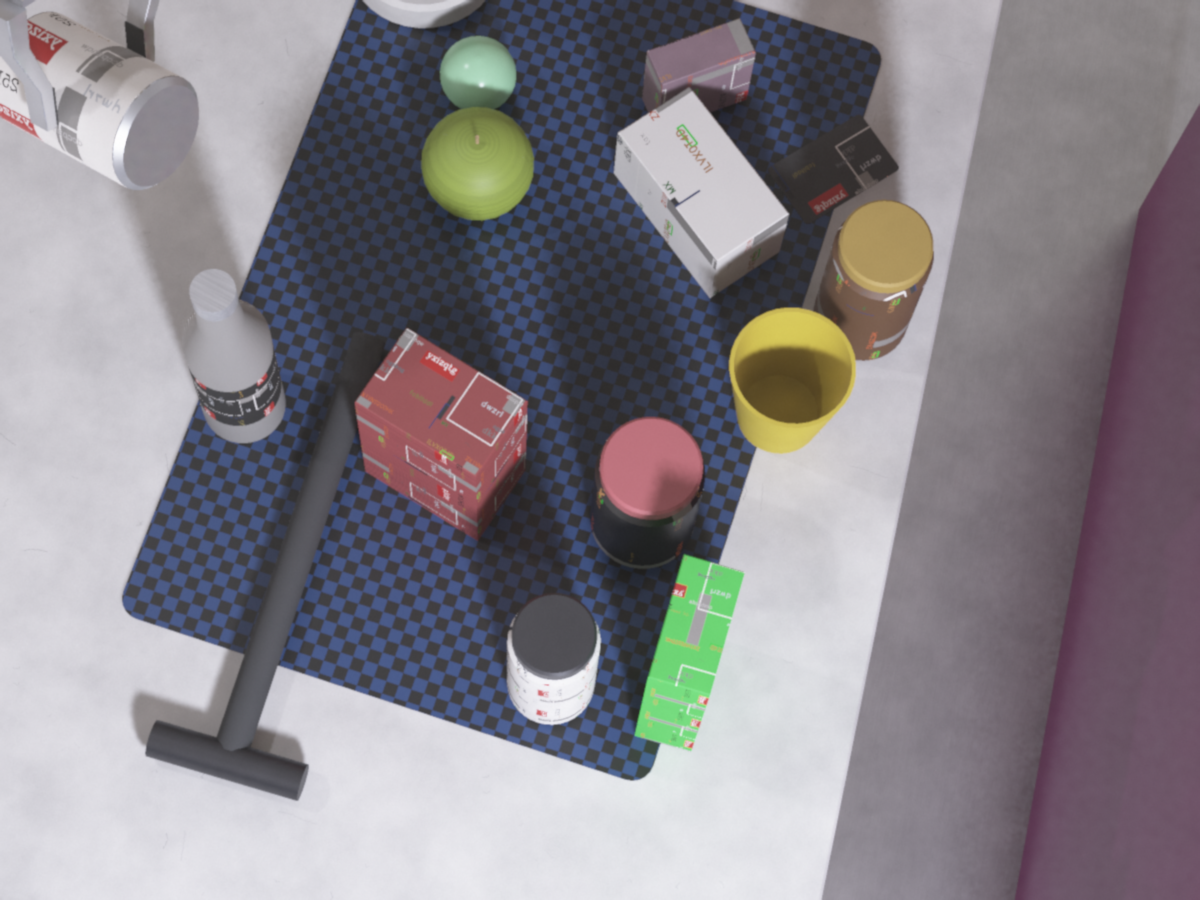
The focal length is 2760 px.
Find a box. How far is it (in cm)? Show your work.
Location: (700, 192)
Edges: (643, 117), (756, 265)
Apparent span = sqrt((756 - 643)^2 + (265 - 117)^2) = 186 px
True span: about 13.6 cm
Depth = focal length * true span / apparent span = 2760 * 13.6 / 186 = 201.8 cm
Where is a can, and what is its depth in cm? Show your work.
Location: (105, 103)
Edges: (67, 153), (125, 47)
Apparent span = sqrt((125 - 67)^2 + (153 - 47)^2) = 121 px
True span: about 7.2 cm
Depth = focal length * true span / apparent span = 2760 * 7.2 / 121 = 164.2 cm
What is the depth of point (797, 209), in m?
2.067
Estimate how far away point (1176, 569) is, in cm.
222.9
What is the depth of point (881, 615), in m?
2.775
